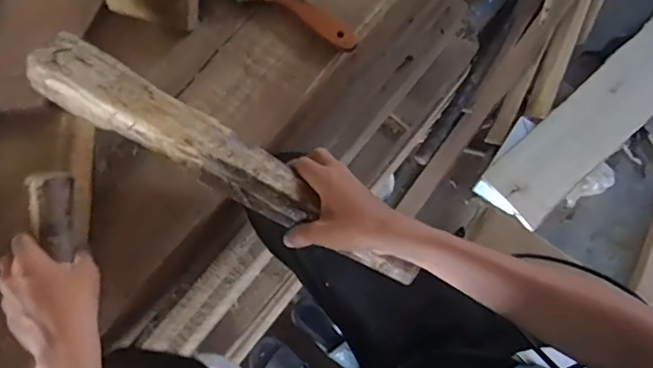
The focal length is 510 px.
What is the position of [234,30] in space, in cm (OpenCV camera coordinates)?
(-9.8, -16.2, 55.4)

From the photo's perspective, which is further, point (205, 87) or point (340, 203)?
point (205, 87)

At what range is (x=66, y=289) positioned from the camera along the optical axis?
1.332ft

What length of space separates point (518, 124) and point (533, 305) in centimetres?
80.5

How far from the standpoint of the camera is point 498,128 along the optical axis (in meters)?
1.120

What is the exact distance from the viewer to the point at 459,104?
108.9 cm

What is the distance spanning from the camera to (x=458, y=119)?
110.3 cm

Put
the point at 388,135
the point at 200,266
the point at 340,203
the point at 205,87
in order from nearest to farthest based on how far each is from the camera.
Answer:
1. the point at 340,203
2. the point at 205,87
3. the point at 200,266
4. the point at 388,135

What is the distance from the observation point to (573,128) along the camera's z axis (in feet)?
3.503

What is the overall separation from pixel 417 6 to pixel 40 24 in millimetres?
446

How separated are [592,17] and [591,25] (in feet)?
0.061

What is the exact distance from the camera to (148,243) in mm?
487

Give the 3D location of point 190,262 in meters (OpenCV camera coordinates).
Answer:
(-0.154, 0.089, 0.580)

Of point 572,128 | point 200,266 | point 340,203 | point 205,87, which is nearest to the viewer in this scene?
point 340,203

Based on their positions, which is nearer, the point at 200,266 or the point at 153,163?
the point at 153,163

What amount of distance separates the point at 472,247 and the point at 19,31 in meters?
0.500

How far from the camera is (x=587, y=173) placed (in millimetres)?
1061

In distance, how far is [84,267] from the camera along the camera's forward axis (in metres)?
0.430

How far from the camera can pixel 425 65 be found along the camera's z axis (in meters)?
0.859

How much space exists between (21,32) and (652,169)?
1.159 metres

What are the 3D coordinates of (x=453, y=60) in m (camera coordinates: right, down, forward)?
(0.231, -0.222, 0.941)

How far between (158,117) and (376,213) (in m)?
0.203

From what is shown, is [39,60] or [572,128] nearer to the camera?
[39,60]
